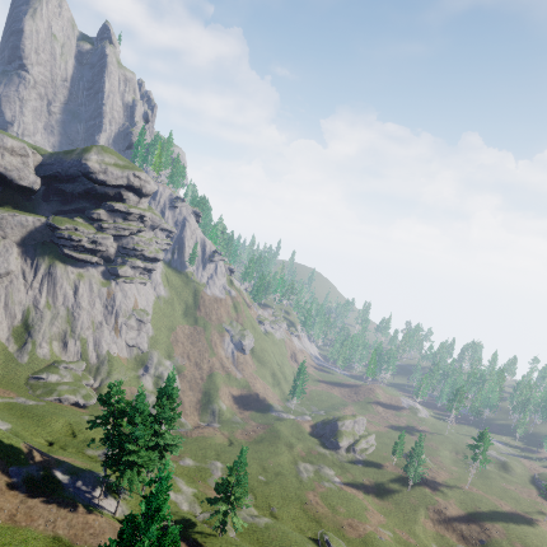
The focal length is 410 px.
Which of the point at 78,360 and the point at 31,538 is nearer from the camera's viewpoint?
the point at 31,538

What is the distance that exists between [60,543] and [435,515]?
2429 inches

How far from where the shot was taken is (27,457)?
36.1 m

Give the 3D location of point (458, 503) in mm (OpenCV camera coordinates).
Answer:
(32265, 41028, 72728)

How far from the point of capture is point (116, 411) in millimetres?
37739

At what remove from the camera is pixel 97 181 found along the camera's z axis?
252 feet

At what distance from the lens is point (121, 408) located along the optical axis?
36.9 m

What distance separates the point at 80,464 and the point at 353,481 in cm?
4721

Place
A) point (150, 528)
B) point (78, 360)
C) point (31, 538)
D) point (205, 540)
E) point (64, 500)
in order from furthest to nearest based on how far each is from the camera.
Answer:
point (78, 360)
point (205, 540)
point (64, 500)
point (31, 538)
point (150, 528)

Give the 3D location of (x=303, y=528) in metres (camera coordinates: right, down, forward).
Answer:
(3.86, 34.76, 52.94)

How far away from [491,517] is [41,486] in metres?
72.2

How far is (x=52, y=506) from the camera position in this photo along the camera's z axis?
3261 cm

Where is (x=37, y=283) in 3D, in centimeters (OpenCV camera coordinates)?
(-4453, 198, 7190)

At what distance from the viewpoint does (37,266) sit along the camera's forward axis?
72606 millimetres

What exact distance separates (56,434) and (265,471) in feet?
109

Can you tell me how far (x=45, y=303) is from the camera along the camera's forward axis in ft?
235

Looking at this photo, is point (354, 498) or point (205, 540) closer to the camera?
point (205, 540)

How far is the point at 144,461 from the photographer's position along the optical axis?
36.6 meters

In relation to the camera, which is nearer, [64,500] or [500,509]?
[64,500]

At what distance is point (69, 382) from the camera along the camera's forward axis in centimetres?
6533

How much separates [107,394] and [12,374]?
121 feet

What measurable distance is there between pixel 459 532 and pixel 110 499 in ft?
191

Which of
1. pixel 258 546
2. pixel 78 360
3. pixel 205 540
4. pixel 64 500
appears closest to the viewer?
pixel 64 500
